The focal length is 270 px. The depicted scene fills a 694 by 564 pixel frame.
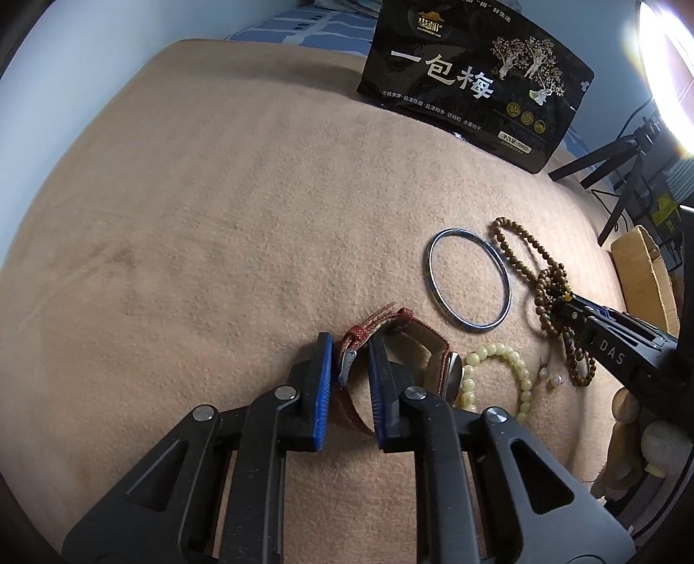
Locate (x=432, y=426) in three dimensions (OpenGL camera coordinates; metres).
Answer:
(0.023, -0.042, -0.062)

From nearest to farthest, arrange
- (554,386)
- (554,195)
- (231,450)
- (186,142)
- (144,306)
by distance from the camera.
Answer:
(231,450)
(144,306)
(554,386)
(186,142)
(554,195)

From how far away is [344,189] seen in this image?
0.166m

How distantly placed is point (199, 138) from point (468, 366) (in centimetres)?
23.7

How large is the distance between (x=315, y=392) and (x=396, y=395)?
26mm

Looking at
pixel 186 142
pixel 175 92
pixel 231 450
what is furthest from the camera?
pixel 175 92

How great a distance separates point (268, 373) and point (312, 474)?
52 millimetres

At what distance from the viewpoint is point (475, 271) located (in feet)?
0.529

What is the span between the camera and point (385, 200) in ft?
0.555

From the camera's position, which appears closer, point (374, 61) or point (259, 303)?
point (259, 303)

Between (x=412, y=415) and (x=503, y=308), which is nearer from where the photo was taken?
(x=412, y=415)

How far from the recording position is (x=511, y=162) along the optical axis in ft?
0.803

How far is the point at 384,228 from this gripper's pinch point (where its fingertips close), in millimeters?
72

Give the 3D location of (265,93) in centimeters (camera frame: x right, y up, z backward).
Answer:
(-7.6, 16.8, -20.0)

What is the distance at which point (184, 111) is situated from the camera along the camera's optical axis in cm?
17.2

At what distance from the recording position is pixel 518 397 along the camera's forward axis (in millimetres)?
129

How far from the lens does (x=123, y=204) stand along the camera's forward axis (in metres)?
0.126

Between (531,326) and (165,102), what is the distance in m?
0.369

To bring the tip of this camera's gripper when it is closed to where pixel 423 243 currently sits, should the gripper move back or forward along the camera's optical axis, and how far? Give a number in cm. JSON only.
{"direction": "forward", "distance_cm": 3.0}

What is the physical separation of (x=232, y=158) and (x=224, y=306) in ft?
0.344

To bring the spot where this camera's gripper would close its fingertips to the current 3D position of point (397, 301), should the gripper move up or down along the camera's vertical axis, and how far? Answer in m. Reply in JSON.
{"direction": "up", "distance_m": 0.020}

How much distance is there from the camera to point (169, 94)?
0.591ft

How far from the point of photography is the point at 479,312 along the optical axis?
149 mm

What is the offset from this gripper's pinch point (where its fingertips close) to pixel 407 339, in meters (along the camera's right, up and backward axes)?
(0.031, 0.001, -0.002)

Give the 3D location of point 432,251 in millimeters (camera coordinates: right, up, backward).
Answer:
(53, 14, -160)

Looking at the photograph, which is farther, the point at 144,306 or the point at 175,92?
the point at 175,92

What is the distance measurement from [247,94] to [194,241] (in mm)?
163
